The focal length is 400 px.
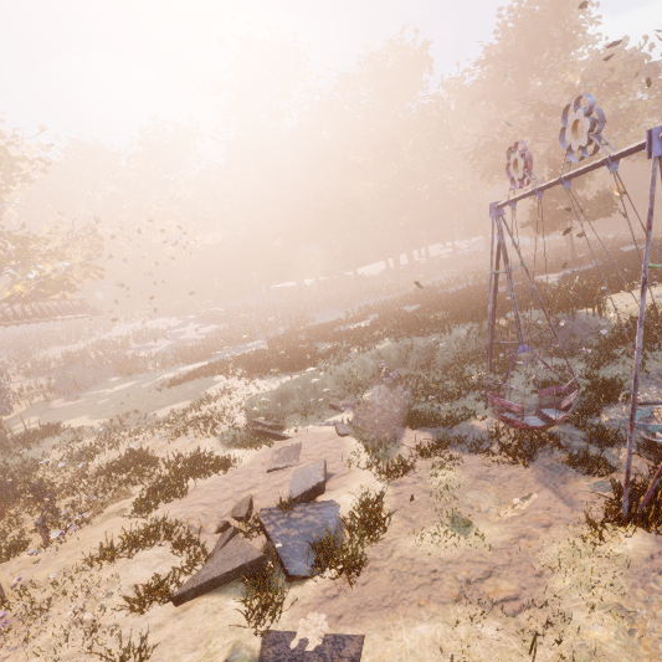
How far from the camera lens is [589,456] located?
9.18 metres

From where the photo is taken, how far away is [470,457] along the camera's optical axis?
10.2 metres

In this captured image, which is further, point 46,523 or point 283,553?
point 46,523

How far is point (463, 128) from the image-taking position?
69527 millimetres

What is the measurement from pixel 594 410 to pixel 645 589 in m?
6.47

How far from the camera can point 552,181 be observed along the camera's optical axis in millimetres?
8657

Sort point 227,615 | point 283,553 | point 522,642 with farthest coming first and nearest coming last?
point 283,553 > point 227,615 > point 522,642

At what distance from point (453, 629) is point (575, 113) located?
907cm

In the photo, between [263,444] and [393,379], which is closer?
[263,444]

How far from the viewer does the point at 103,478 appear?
14136 millimetres

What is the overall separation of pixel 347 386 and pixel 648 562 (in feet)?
43.9

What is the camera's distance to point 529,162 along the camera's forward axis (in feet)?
30.9

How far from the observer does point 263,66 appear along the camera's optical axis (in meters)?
57.7

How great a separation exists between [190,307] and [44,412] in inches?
1399

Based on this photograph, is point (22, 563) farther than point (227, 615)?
Yes

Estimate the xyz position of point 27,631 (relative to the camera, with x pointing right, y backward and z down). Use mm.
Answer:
(-5449, -7317, 5410)

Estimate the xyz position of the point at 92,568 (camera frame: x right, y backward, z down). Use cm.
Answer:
(-531, -902, 529)

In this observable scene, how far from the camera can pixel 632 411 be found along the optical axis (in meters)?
6.40

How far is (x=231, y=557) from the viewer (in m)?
8.05

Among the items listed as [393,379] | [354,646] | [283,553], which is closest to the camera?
[354,646]

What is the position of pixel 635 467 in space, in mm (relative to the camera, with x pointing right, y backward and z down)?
(6010, -7714, 2695)

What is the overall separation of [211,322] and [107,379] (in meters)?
18.0

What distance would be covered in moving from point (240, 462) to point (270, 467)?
170cm
